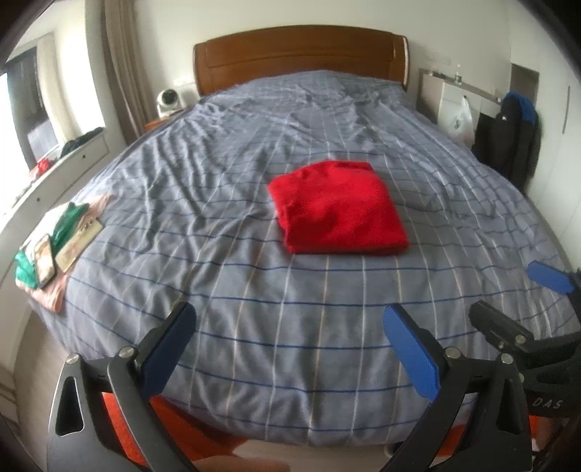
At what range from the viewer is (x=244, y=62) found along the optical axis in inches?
51.37

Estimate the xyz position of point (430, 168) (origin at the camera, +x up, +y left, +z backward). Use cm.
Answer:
(18.0, -35.6, -45.6)

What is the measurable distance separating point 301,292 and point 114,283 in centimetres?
29.3

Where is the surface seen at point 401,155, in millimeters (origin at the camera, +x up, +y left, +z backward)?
(226, -301, -508)

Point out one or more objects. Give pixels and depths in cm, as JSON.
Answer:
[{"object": "red garment", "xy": [338, 209], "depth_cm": 30.8}, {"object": "bed", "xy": [225, 203], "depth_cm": 39.7}]

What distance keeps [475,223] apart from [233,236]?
0.455m

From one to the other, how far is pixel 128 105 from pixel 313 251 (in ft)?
7.540

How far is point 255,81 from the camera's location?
1250mm

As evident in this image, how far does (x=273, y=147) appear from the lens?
22.43 inches

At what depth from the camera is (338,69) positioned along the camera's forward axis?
1.273 metres

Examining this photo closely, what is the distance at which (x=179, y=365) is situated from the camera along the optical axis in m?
0.210

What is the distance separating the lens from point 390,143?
571mm

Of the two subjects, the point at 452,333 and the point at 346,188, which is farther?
the point at 346,188

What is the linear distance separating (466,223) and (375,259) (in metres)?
0.240

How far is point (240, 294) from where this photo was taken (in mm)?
264

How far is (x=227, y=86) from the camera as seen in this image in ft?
4.783

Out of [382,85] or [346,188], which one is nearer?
[346,188]
